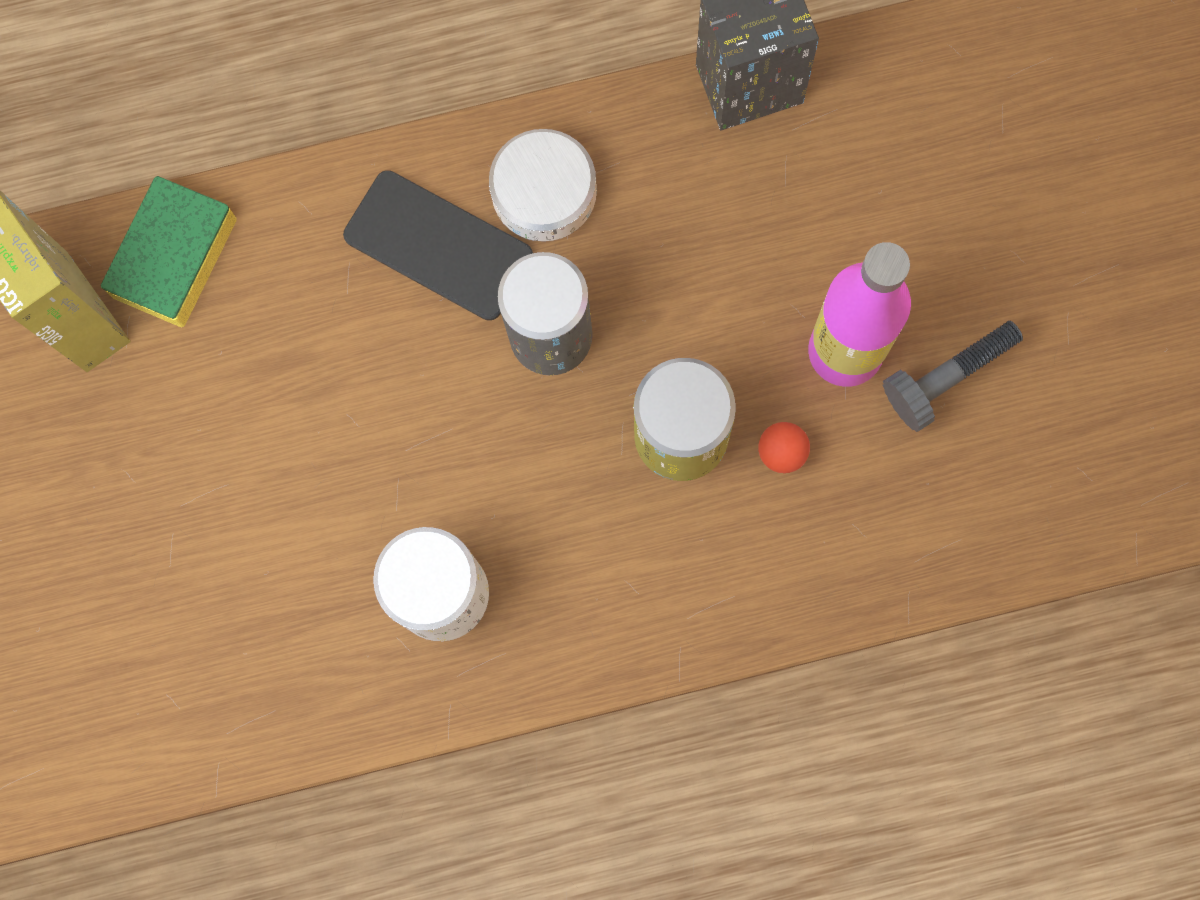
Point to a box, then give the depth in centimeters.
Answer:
[754,57], 127.4 centimeters

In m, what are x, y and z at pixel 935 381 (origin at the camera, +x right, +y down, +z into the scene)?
(0.258, -0.053, 1.320)

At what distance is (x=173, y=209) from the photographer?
136.2 cm

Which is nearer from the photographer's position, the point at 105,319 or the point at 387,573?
the point at 387,573

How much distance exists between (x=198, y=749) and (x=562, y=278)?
0.456 m

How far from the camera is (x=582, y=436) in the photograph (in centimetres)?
135.3

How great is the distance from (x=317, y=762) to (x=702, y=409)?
1.314 ft

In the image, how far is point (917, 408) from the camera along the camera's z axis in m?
1.305

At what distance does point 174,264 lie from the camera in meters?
1.354

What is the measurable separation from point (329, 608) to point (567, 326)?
296 millimetres

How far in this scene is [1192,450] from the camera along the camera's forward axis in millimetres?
1339

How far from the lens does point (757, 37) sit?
4.190 ft

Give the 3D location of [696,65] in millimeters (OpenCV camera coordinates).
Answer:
(79, -315, 1405)

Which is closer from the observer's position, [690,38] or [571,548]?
[571,548]

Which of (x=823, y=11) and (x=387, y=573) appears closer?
(x=387, y=573)

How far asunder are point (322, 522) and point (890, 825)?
969mm

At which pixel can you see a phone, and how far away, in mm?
(434,243), 1377 mm

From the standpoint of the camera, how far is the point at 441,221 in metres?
1.381

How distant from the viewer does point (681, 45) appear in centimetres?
222.5
